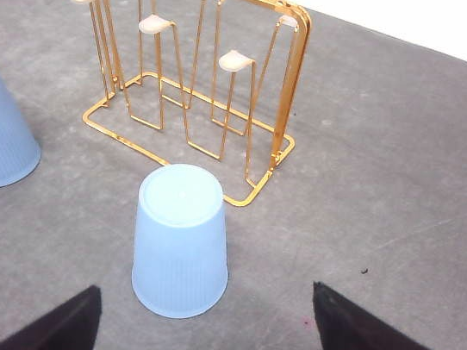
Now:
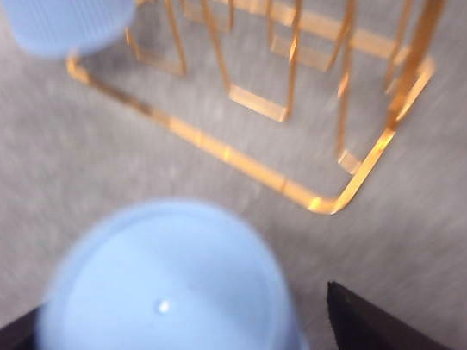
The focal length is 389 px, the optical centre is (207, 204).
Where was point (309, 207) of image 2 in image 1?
[230, 202]
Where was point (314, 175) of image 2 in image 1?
[233, 187]
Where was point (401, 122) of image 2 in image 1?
[278, 166]
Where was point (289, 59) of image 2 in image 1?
[222, 126]
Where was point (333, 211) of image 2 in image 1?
[243, 205]
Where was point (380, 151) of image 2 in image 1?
[267, 177]
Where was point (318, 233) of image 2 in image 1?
[235, 215]
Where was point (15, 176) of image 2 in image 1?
[52, 178]
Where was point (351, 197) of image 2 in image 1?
[252, 199]
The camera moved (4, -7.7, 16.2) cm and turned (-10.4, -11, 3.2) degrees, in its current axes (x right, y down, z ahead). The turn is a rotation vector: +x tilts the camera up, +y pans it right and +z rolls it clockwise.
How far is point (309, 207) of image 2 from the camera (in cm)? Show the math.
Match in image 1: (230, 202)
Lens distortion: small
Corrected for the turn = (230, 202) rotated by (10.4, 11, -3.2) degrees = (306, 126)
Parallax in y = 126 − 207 = -81 px
Pixels from centre = 126 − 204 = -78 px
Depth = (focal length × move down − pixels from centre × move ahead) / parallax = (389 × (-7.7) − (-78) × 16.2) / (-81) = (-2995.3 − (-1263.6)) / (-81) = -1731.7 / (-81) = 21.4 cm
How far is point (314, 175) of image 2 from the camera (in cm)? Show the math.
Match in image 1: (233, 187)
Lens distortion: small
Corrected for the turn = (233, 187) rotated by (10.4, 11, -3.2) degrees = (309, 109)
Parallax in y = 109 − 175 = -66 px
Pixels from centre = 109 − 204 = -95 px
Depth = (focal length × move down − pixels from centre × move ahead) / parallax = (389 × (-7.7) − (-95) × 16.2) / (-66) = (-2995.3 − (-1539)) / (-66) = -1456.3 / (-66) = 22.1 cm
